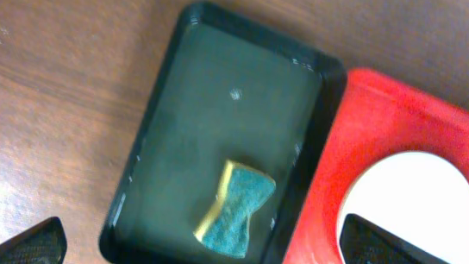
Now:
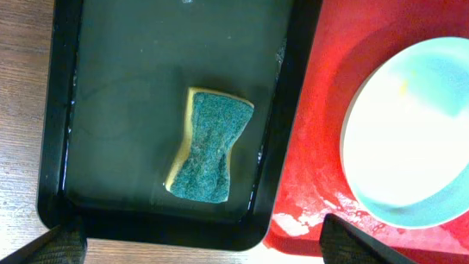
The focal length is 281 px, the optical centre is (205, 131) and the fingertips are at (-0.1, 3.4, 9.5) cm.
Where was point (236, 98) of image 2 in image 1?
[264, 175]
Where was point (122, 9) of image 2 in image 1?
[189, 96]
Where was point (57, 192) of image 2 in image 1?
[110, 226]
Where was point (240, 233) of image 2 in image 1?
out of view
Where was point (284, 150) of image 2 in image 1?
[295, 220]
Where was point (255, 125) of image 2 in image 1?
[273, 198]
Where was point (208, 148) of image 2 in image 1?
[237, 210]
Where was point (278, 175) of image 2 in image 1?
[289, 238]
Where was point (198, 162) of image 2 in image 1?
[227, 220]
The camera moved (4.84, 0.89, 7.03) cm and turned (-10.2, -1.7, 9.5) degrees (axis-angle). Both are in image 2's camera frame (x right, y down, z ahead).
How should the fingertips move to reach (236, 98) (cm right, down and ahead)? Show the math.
Same point in image 1: (264, 175)
Lens distortion: small
Without the rotation = (264, 175) rotated by (10.2, 1.7, -9.5) degrees = (275, 114)
Parallax in x = 275 - 236 = 39 px
Pixels from centre = 275 - 205 = 70 px
Depth = (focal length · move right - pixels from centre · move ahead) / parallax = (281 · 4.84 - 70 · 7.03) / 39 = (1360.04 - 492.1) / 39 = 867.94 / 39 = 22.3 cm
Right of the camera = (x - centre x) · depth / focal length = (236 - 205) · 22.3 / 281 = 2.5 cm
Down from the camera = (y - centre y) · depth / focal length = (98 - 131) · 22.3 / 281 = -2.6 cm
Offset = (right, down, depth) - fingertips = (2.5, -2.6, 22.3) - (-0.1, 3.4, 9.5) = (2.6, -6.0, 12.8) cm
Is that point where the fingertips would close? no
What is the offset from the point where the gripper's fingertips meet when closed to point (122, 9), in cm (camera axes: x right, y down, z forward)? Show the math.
Same point in image 1: (189, 96)
Lens distortion: small
Without the rotation = (189, 96) rotated by (10.2, 1.7, -9.5) degrees = (187, 46)
Parallax in x = 187 - 122 = 65 px
Pixels from centre = 187 - 205 = -18 px
Depth = (focal length · move right - pixels from centre · move ahead) / parallax = (281 · 4.84 - (-18) · 7.03) / 65 = (1360.04 - (-126.54)) / 65 = 1486.58 / 65 = 22.9 cm
Right of the camera = (x - centre x) · depth / focal length = (122 - 205) · 22.9 / 281 = -6.8 cm
Down from the camera = (y - centre y) · depth / focal length = (9 - 131) · 22.9 / 281 = -9.9 cm
Offset = (right, down, depth) - fingertips = (-6.8, -9.9, 22.9) - (-0.1, 3.4, 9.5) = (-6.7, -13.3, 13.4) cm
Is that point where the fingertips would close? no
